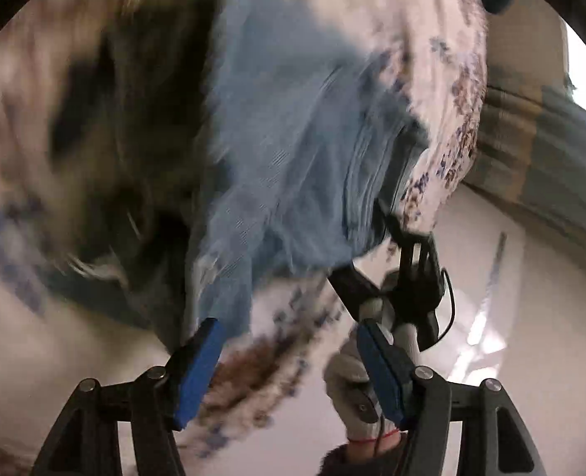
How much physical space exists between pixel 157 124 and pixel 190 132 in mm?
13

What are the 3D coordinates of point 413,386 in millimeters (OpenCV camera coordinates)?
(39, 47, 66)

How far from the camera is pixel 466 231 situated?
1.033 metres

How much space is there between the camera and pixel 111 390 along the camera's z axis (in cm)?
5.7

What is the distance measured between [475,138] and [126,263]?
1.171m

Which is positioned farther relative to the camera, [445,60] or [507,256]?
[507,256]

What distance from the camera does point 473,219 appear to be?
111.3 centimetres

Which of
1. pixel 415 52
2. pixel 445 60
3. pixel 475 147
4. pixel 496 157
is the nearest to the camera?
pixel 415 52

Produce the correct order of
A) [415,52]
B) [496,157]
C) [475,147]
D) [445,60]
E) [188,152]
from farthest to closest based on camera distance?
[496,157], [475,147], [445,60], [415,52], [188,152]

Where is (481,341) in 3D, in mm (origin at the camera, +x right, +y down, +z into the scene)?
(641, 337, 636)

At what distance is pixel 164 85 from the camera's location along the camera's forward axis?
0.230 ft

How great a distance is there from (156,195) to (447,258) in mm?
1065

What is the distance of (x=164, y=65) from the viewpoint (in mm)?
66

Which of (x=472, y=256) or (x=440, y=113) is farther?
(x=472, y=256)

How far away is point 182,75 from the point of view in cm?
7.1

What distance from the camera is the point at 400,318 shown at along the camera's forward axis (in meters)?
0.238

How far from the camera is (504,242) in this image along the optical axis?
0.999 m

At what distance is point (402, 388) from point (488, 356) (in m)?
0.882

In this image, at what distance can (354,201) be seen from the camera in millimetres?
206

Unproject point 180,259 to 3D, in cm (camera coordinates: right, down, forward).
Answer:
(-4.7, 0.9, 10.0)

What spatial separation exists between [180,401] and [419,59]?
34.9cm

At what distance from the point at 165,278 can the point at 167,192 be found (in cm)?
3.6
